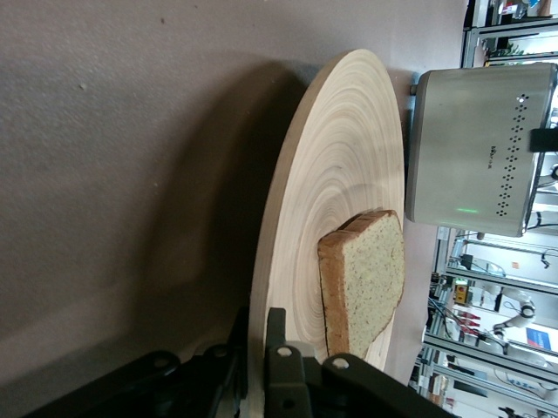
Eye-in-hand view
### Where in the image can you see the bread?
370,278

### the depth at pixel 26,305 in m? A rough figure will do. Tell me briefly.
Roughly 0.10 metres.

